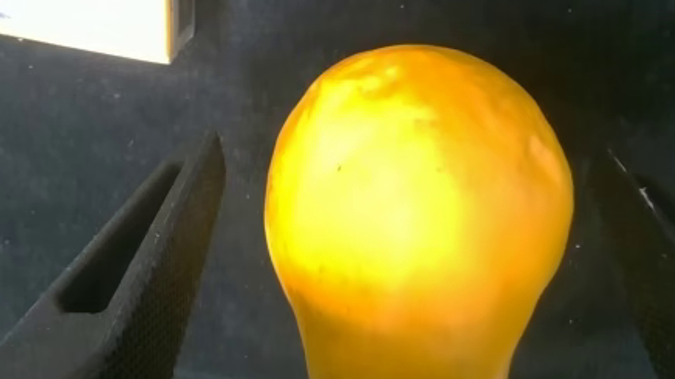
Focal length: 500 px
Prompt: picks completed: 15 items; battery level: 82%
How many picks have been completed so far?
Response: 15 items have been picked so far.

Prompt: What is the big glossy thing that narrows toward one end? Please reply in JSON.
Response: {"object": "yellow-orange pear-shaped item, possibly a fruit or squash"}

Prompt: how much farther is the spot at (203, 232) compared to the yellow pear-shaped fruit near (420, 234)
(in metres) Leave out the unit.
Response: 0.03

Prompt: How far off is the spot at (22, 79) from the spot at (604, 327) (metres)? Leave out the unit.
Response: 0.20

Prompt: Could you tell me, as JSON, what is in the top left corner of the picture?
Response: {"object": "bright white item with a straight edge, only partly in view"}

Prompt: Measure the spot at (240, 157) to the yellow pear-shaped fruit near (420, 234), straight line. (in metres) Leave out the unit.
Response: 0.07

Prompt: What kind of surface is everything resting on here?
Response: It's a dark, nearly black surface with a few pale specks on it.

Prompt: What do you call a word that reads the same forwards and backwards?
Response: A word that reads the same both ways is called a palindrome.

